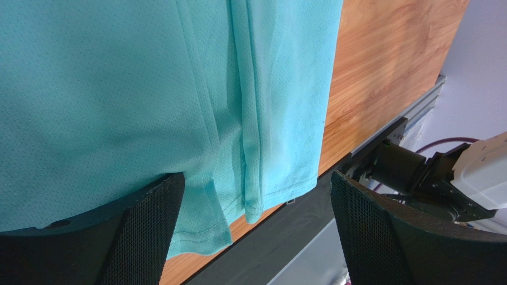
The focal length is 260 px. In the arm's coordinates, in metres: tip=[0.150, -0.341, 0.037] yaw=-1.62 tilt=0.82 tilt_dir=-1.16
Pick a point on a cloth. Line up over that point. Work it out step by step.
Cloth: pixel (155, 88)
Where the gripper would land: (228, 159)
Offset right in the image ≈ -0.037 m
Offset up in the image ≈ 0.055 m
Image right, in the arm's axes = (cos(yaw), sin(yaw)) = (cos(-1.62), sin(-1.62)) = (-0.049, -0.999)
Image up, in the arm's axes = (-sin(yaw), cos(yaw)) = (0.999, -0.049)
Move = offset right × image right + offset up × image up = -0.037 × (-0.049, -0.999) + 0.055 × (0.999, -0.049) = (0.057, 0.034) m
New position = tip + move = (0.150, -0.341) + (0.057, 0.034) = (0.207, -0.307) m
Length of the move = √(0.057² + 0.034²) = 0.066 m
Lined up before moving (within 0.02 m)? 0.066 ≥ 0.02, so no
